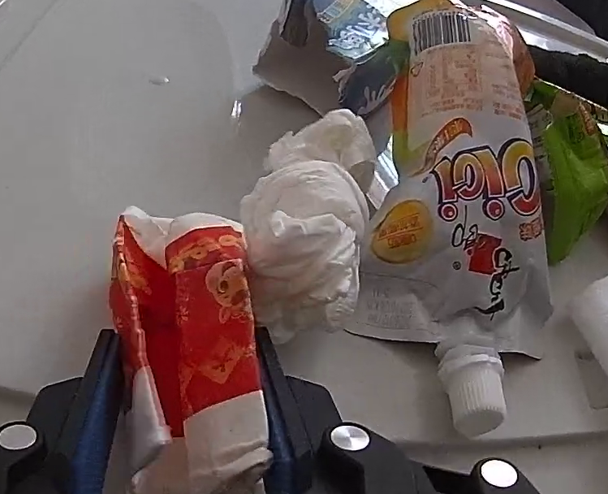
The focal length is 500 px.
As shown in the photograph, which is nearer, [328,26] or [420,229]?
[420,229]

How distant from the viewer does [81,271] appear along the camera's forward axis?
0.140m

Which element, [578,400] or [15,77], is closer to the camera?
[578,400]

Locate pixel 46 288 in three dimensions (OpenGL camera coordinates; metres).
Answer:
(-0.075, -0.013, -0.132)

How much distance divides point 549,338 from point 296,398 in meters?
0.118

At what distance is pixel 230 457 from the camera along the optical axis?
0.084m

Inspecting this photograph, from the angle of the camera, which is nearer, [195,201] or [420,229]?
[420,229]

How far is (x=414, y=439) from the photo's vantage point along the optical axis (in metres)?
0.131

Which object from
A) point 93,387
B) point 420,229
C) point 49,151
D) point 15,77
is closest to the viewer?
point 93,387

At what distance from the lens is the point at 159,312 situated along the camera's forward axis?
0.355 ft

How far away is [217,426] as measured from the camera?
88 mm

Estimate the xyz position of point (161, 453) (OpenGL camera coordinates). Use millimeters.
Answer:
(-26, -40, -88)

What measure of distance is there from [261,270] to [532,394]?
104mm

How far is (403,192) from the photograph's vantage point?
15.3 cm

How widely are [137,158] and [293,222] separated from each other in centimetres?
8.7

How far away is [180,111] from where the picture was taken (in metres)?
0.201

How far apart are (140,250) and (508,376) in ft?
0.401

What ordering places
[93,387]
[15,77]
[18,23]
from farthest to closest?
[18,23] → [15,77] → [93,387]

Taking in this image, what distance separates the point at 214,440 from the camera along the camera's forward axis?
0.283 ft

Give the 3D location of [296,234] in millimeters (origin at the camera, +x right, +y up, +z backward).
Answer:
(-2, 3, -118)

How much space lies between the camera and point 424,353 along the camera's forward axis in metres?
0.151

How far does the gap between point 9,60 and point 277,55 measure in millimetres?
131

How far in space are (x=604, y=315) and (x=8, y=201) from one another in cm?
21.8
